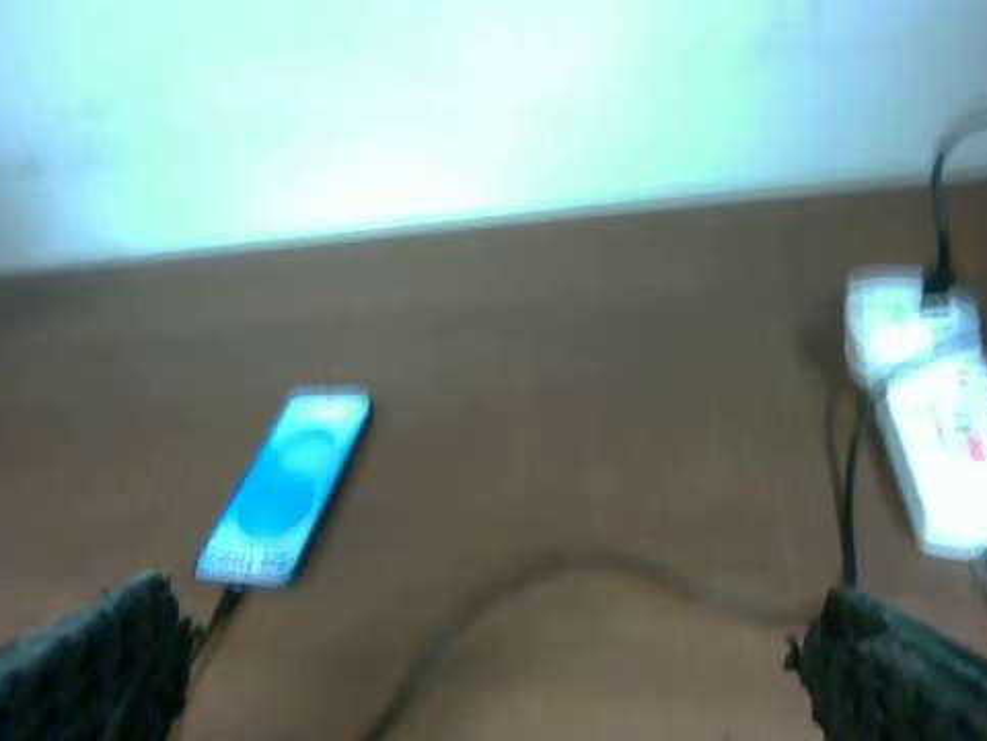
the phone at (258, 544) left-right relation to gripper ... left
lateral gap from the jaws to the white elongated power strip at (981, 497) ... right 10 in
the white elongated power strip at (981, 497) forward offset from the jaw tips along the approach axis ... 8 in
